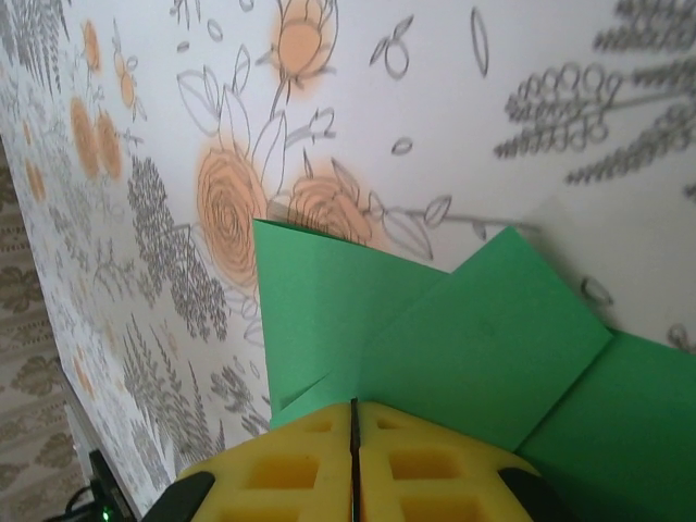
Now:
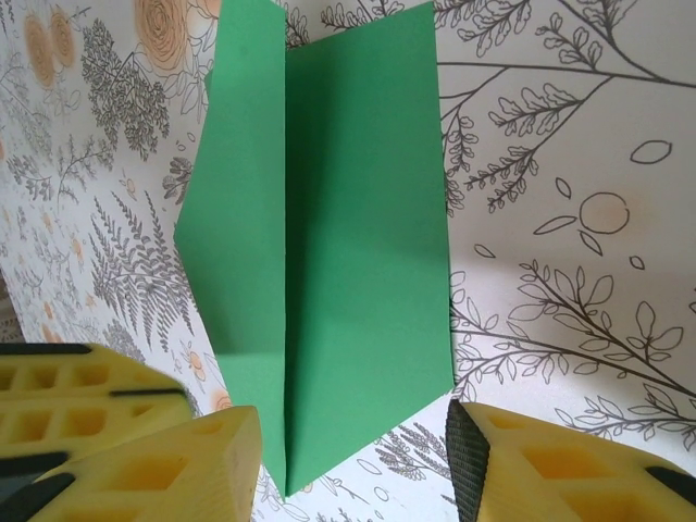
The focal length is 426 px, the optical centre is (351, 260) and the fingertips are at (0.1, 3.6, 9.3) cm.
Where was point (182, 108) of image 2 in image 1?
[246, 333]
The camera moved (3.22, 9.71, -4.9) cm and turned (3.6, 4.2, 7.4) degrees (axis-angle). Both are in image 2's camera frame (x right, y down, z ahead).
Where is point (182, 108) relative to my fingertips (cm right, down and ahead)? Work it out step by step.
Same point in image 1: (246, 333)
Lens distortion: small
Corrected for the turn = (246, 333) rotated by (-3.6, -4.2, -7.4) degrees = (223, 378)
Shift in y = 378 - 108 = 270 px
Pixels from centre = 378 - 260 = 118 px
Depth = (focal length * move down - pixels from centre * move ahead) / shift = (426 * 9.71 - 118 * (-4.9)) / 270 = (4136.46 - (-578.2)) / 270 = 4714.66 / 270 = 17.5 cm
Right of the camera = (x - centre x) * depth / focal length = (182 - 351) * 17.5 / 426 = -6.9 cm
Down from the camera = (y - centre y) * depth / focal length = (108 - 260) * 17.5 / 426 = -6.2 cm
From the fingertips = (right, down, depth) - fingertips = (-6.9, -6.2, 17.5) - (0.1, 3.6, 9.3) = (-7.0, -9.8, 8.2) cm
Between the fingers? no
